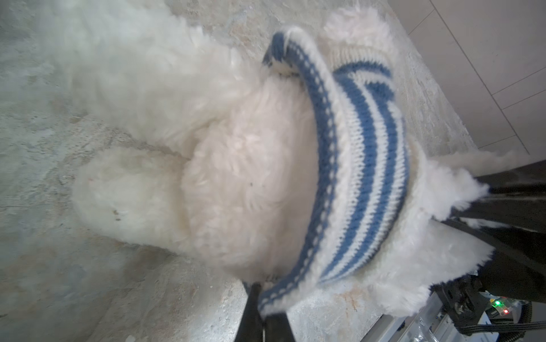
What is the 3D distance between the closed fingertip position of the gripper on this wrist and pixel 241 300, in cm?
10.7

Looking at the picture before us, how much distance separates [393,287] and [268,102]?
6.54 inches

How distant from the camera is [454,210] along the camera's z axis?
0.109 m

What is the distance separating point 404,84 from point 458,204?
0.411 metres

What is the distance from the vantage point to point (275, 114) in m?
0.074

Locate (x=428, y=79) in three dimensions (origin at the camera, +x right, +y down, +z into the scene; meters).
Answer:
(0.389, -0.226, 0.450)

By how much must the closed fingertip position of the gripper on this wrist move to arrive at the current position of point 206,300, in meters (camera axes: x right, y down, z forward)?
(-0.051, 0.050, 0.080)

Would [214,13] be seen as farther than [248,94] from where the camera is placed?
Yes

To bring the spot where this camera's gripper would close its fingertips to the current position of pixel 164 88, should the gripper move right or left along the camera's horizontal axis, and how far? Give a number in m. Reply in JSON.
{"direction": "left", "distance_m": 0.040}

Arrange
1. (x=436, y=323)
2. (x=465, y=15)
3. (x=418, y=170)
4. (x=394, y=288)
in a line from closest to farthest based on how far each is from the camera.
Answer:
(x=418, y=170), (x=394, y=288), (x=436, y=323), (x=465, y=15)

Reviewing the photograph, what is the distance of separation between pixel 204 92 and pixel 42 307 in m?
0.190

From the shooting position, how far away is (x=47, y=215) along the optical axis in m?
0.152

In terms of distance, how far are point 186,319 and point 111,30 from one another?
0.189 meters

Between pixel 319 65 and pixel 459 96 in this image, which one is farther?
pixel 459 96

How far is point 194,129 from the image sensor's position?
3.18 inches

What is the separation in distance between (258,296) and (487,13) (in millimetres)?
701

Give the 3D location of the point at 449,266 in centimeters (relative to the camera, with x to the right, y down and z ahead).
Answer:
(12.7, 5.3, 13.0)

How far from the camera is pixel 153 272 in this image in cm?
16.6

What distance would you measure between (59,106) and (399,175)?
0.890ft

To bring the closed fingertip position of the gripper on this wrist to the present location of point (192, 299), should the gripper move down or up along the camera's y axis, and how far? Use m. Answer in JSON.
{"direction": "down", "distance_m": 0.047}

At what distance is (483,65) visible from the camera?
1.439 ft

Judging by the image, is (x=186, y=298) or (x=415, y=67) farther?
(x=415, y=67)

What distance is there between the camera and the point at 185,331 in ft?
0.532

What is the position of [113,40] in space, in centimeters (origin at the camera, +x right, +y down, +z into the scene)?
(-5.8, -5.1, 7.4)

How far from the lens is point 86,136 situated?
0.579 ft

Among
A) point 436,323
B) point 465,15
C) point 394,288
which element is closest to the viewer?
point 394,288

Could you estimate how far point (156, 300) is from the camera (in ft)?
0.529
